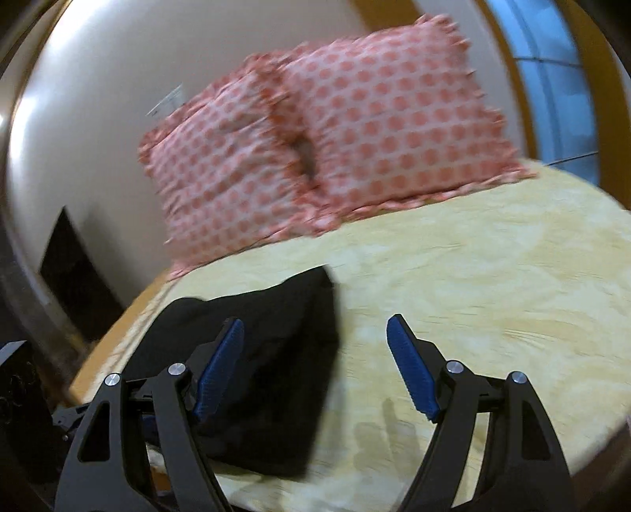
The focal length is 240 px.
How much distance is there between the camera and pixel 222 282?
0.462 m

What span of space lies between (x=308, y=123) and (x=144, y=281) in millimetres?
989

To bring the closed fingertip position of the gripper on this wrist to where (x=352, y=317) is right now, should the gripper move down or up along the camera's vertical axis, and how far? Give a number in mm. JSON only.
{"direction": "down", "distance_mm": 27}

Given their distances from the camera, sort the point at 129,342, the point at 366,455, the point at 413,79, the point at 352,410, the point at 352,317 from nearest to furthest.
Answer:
the point at 366,455, the point at 352,410, the point at 352,317, the point at 413,79, the point at 129,342

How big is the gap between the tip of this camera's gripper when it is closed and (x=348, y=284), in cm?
17.2

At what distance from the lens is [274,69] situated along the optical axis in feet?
1.440

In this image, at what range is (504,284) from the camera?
0.184 meters

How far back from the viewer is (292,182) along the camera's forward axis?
0.515 metres

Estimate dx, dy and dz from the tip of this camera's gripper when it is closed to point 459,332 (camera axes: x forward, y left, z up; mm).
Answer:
(43, -121, -28)

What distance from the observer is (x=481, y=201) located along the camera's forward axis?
0.324 metres

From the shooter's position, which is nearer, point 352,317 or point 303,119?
point 352,317

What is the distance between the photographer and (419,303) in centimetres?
22.0

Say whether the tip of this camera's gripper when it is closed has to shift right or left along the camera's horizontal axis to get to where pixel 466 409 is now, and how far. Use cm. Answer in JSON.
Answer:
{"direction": "right", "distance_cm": 4.2}

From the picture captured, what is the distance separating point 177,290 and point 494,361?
627 mm

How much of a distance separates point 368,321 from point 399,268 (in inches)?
3.43

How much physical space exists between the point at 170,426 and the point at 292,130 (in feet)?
1.886

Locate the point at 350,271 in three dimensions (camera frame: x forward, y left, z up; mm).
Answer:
(318, -46, -19)

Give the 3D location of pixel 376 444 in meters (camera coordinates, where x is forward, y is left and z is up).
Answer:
(0.125, -0.042, -0.128)

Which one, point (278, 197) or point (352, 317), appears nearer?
point (352, 317)

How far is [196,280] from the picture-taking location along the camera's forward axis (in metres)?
0.538

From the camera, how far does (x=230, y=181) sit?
0.511 metres

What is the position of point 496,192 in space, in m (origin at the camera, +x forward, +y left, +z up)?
(0.323, -0.314, 0.110)

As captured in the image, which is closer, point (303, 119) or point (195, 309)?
point (195, 309)

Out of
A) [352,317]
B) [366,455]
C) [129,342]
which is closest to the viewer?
[366,455]

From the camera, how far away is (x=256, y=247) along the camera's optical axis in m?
0.546

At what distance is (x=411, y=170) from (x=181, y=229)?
0.568m

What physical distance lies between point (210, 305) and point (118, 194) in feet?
2.611
